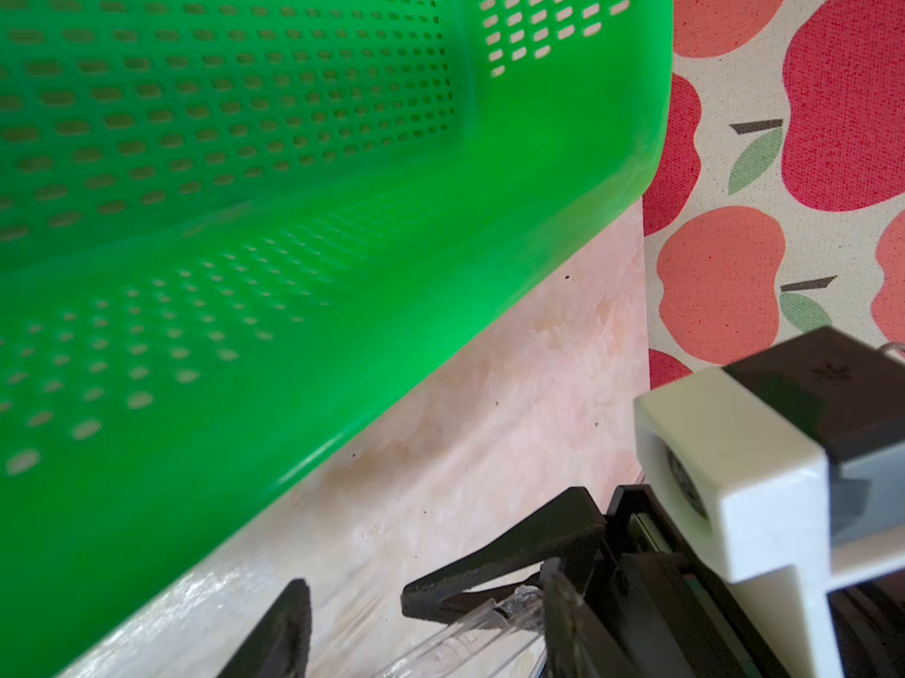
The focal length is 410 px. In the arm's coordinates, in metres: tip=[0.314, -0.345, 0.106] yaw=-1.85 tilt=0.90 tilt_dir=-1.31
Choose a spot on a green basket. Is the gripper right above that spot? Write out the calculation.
Green basket: at (188, 219)
Going straight down, the gripper lands at: (248, 496)
Gap right in the picture ≈ -0.019 m
Gap up in the picture ≈ 0.092 m
Picture right, in the arm's axes = (cos(yaw), sin(yaw)) = (cos(-1.85), sin(-1.85)) = (-0.276, -0.961)
Picture up, in the arm's axes = (-sin(yaw), cos(yaw)) = (0.961, -0.276)
Move = gap right × picture right + gap up × picture up = -0.019 × (-0.276, -0.961) + 0.092 × (0.961, -0.276) = (0.094, -0.007) m
New position = tip + move = (0.314, -0.345) + (0.094, -0.007) = (0.408, -0.352) m
Length of the move = √(0.094² + (-0.007)²) = 0.094 m
Lined up (within 0.02 m)? 0.094 ≥ 0.02, so no
